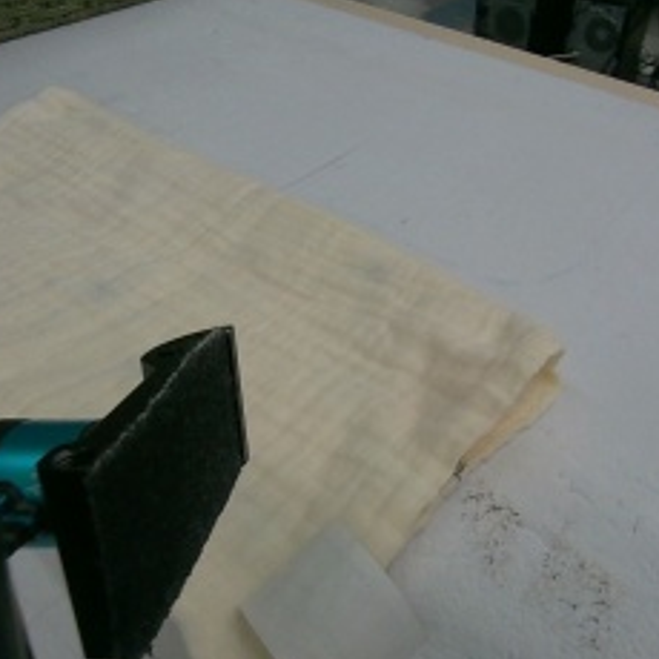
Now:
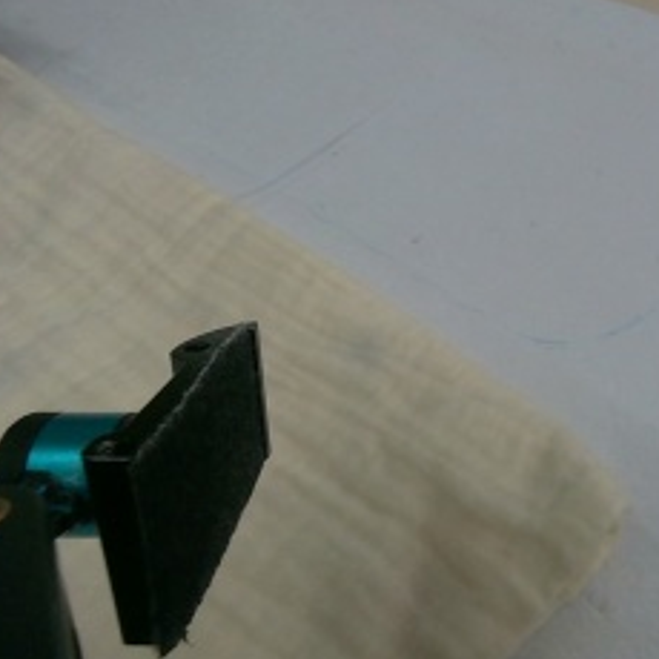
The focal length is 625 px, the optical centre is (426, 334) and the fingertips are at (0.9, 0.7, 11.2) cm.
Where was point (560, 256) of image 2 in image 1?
[511, 230]
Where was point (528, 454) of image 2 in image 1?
[494, 325]
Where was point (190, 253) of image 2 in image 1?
[238, 219]
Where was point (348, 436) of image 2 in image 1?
[366, 324]
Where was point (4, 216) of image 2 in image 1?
[87, 197]
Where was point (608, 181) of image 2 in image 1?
[545, 187]
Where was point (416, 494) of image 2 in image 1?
[418, 355]
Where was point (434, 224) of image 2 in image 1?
[419, 205]
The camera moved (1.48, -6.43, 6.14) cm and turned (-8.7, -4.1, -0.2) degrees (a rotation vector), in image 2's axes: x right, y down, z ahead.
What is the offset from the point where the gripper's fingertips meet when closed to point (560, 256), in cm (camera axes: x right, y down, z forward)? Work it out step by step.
In image 1: (511, 230)
Lens distortion: small
Without the rotation = (511, 230) rotated by (8.7, 4.1, 0.2) degrees = (562, 127)
Parallax in y = 127 - 256 = -129 px
Pixels from centre = 127 - 334 = -207 px
Depth = (focal length * move down - pixels from centre * move ahead) / parallax = (625 * (-6.43) - (-207) * 6.14) / (-129) = (-4018.75 - (-1270.98)) / (-129) = -2747.77 / (-129) = 21.3 cm
Right of the camera = (x - centre x) * depth / focal length = (560 - 426) * 21.3 / 625 = 4.6 cm
Down from the camera = (y - centre y) * depth / focal length = (256 - 334) * 21.3 / 625 = -2.7 cm
Offset = (right, down, depth) - fingertips = (4.6, -2.7, 21.3) - (0.9, 0.7, 11.2) = (3.7, -3.4, 10.1) cm
Would closing now pinch that exact spot? no
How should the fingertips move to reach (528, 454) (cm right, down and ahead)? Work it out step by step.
In image 1: (494, 325)
Lens distortion: small
Without the rotation = (494, 325) rotated by (8.7, 4.1, 0.2) degrees = (541, 229)
Parallax in y = 229 - 454 = -225 px
Pixels from centre = 229 - 334 = -105 px
Depth = (focal length * move down - pixels from centre * move ahead) / parallax = (625 * (-6.43) - (-105) * 6.14) / (-225) = (-4018.75 - (-644.7)) / (-225) = -3374.05 / (-225) = 15.0 cm
Right of the camera = (x - centre x) * depth / focal length = (528 - 426) * 15.0 / 625 = 2.4 cm
Down from the camera = (y - centre y) * depth / focal length = (454 - 334) * 15.0 / 625 = 2.9 cm
Offset = (right, down, depth) - fingertips = (2.4, 2.9, 15.0) - (0.9, 0.7, 11.2) = (1.5, 2.2, 3.8) cm
Would closing now pinch that exact spot? no
